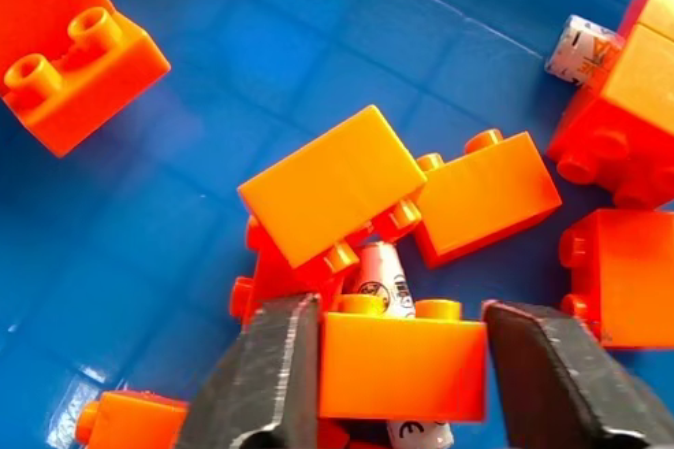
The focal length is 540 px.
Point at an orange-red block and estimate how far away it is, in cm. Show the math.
Position in the image: (619, 253)
Edges: (618, 210), (623, 347)
Span in pixels = sqrt((623 - 618)^2 + (347 - 210)^2) = 137 px
True span: about 3.1 cm
Distance = focal length * true span / span in pixels = 540 * 3.1 / 137 = 12.2 cm
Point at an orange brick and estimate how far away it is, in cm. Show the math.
Position in the image: (388, 367)
Edges: (322, 355), (484, 360)
Span in pixels = sqrt((484 - 322)^2 + (360 - 355)^2) = 162 px
True span: about 2.9 cm
Distance = focal length * true span / span in pixels = 540 * 2.9 / 162 = 9.7 cm
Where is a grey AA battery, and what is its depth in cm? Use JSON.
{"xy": [379, 275], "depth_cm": 12.0}
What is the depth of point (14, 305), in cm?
12.6
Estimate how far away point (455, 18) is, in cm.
14.3
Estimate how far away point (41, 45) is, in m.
0.112
